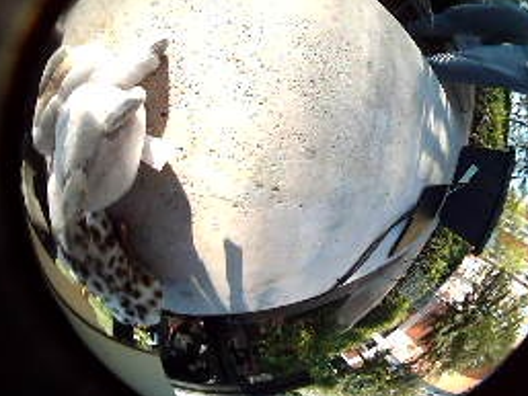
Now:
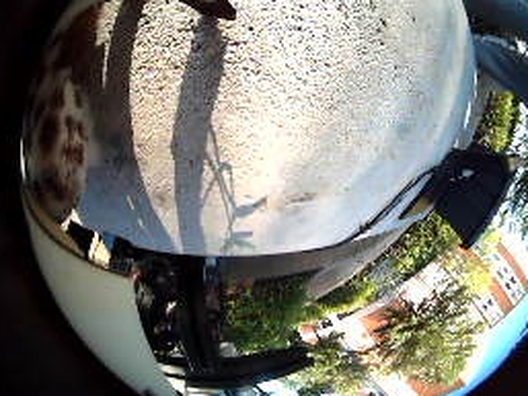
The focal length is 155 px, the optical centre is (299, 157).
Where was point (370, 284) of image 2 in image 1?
[405, 297]
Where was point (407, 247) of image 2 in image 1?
[436, 250]
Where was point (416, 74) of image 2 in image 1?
[333, 188]
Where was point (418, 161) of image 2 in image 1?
[377, 224]
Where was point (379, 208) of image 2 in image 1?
[351, 264]
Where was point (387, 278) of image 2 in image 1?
[423, 286]
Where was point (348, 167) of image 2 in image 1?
[293, 262]
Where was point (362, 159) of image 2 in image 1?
[303, 255]
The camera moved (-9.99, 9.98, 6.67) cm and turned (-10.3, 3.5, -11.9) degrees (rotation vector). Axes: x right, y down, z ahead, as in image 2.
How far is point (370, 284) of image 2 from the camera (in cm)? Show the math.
Match in image 1: (405, 297)
Lens distortion: too large to triangulate
Depth by eye: about 362.6 cm
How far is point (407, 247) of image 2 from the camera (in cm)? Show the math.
Match in image 1: (436, 250)
Lens distortion: too large to triangulate
Depth by eye: about 323.3 cm
